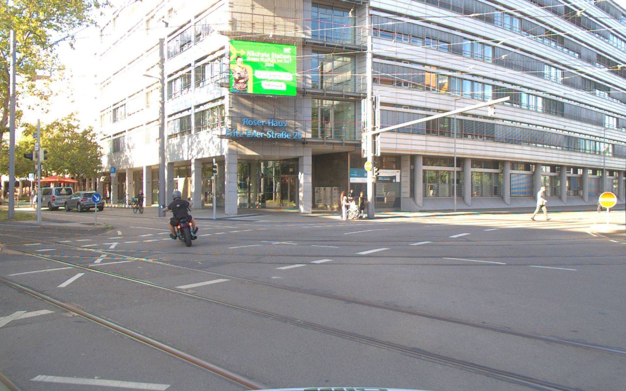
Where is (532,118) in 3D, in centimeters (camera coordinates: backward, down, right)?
(-5057, -673, 2064)

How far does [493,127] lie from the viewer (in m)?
46.4

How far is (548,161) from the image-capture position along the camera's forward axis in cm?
5282

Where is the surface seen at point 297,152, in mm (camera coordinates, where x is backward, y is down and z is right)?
(-36853, -2663, -1464)

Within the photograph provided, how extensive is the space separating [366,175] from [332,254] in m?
28.4

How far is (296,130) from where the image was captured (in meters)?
35.5

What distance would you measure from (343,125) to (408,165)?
7.43 metres

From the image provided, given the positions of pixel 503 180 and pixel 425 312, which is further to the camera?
pixel 503 180

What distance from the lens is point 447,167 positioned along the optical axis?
4410 cm

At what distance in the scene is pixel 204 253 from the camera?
12.8 meters

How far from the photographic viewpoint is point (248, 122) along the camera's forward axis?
34246 mm

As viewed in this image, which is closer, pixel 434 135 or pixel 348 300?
pixel 348 300

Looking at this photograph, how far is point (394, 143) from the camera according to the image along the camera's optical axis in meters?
39.2

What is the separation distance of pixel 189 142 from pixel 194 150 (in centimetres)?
107

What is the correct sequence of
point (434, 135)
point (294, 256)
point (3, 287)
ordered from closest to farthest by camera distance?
1. point (3, 287)
2. point (294, 256)
3. point (434, 135)

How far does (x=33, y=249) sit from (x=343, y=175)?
2846cm

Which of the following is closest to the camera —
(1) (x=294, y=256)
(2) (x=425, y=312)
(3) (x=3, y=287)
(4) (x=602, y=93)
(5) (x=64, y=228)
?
(2) (x=425, y=312)

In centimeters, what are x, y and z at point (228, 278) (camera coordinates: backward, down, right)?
(-904, 141, -153)

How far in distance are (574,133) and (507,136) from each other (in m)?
14.6

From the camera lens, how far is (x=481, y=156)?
149ft

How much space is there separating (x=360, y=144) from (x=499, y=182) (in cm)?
1747

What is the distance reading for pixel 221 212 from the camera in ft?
122

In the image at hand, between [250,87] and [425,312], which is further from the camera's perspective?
[250,87]
